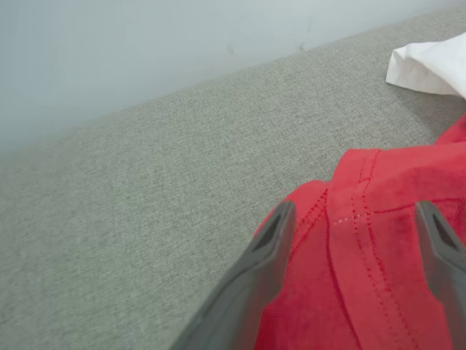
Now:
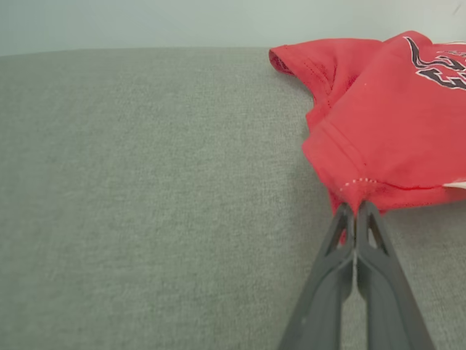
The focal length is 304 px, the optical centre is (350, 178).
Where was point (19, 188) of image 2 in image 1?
out of view
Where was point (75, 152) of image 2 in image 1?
out of view
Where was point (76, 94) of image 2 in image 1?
out of view
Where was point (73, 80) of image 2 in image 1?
out of view
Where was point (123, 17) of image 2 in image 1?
out of view
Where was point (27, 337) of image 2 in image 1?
out of view
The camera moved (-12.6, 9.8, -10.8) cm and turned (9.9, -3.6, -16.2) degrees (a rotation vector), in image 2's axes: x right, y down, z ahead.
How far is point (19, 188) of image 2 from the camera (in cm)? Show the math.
Match in image 1: out of view, so can't triangulate
Estimated depth ~ 15.4 cm
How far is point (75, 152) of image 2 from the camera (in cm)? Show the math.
Match in image 1: out of view, so can't triangulate
Estimated depth ~ 17.4 cm
